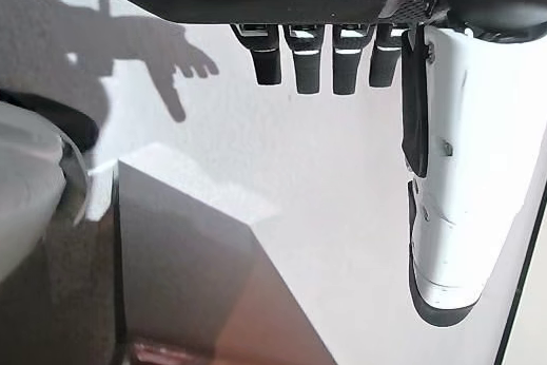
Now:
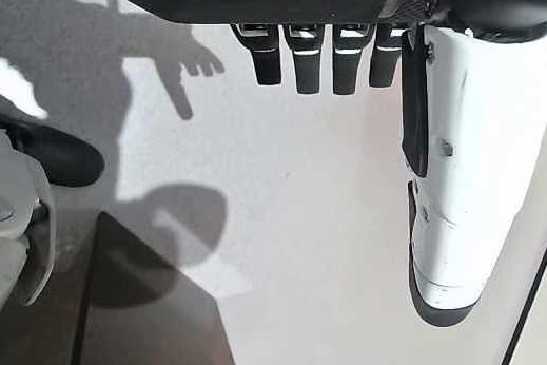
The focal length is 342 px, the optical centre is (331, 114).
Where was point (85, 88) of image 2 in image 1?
[63, 39]
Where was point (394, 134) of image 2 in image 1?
hidden
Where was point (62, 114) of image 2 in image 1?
[48, 71]
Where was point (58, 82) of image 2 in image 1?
[33, 38]
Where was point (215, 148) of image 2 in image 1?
[213, 83]
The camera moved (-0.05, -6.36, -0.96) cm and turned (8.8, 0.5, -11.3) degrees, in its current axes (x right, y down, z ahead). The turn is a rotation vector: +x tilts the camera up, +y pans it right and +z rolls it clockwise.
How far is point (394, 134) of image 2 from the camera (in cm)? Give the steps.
In image 1: hidden, so can't triangulate
Depth by eye ≈ 85.8 cm
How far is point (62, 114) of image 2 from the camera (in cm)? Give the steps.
In image 1: (48, 71)
Lens distortion: small
Without the rotation = (48, 71) rotated by (-8.8, -0.5, 11.3) degrees = (57, 69)
Shift in y = 69 - 114 = -45 px
Pixels from centre = 69 - 114 = -45 px
Depth = (focal length * move down - pixels from centre * move ahead) / shift = (342 * (-6.36) - (-45) * (-0.96)) / (-45) = (-2175.12 - 43.2) / (-45) = -2218.32 / (-45) = 49.3 cm
